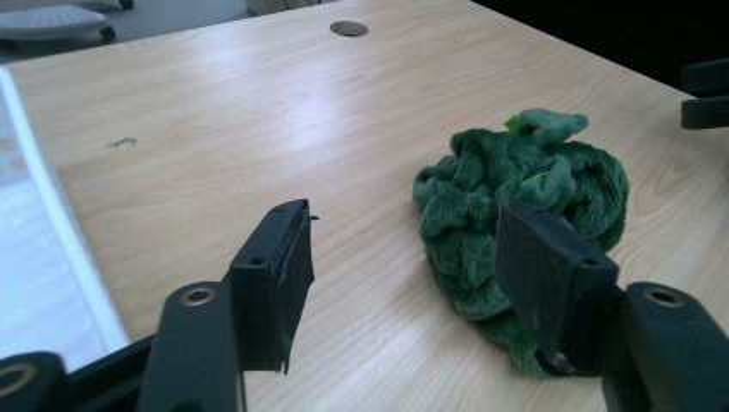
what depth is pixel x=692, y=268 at 252mm
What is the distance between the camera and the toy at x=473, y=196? 184mm
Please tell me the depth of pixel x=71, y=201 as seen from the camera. 242mm
